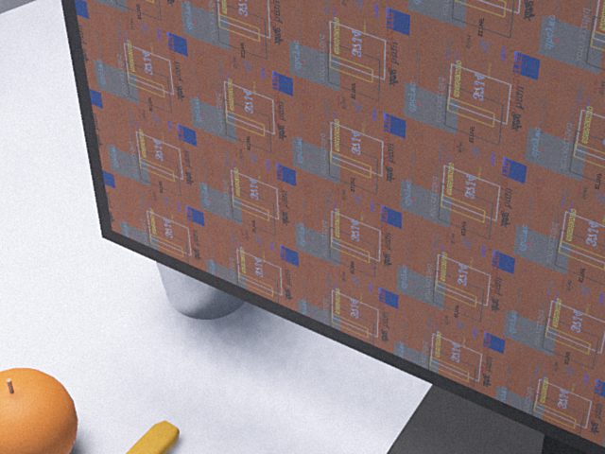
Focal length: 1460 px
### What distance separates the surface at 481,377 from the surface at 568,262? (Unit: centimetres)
about 10.6 centimeters

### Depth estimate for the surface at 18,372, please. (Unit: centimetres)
about 78.3 centimeters

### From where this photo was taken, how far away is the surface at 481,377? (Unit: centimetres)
about 70.5 centimeters

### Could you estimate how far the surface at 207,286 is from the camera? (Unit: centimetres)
about 84.7 centimeters

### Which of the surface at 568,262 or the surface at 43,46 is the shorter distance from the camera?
the surface at 568,262

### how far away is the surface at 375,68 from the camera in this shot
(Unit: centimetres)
about 60.7 centimeters

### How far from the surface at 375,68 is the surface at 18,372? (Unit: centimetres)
about 29.1 centimeters

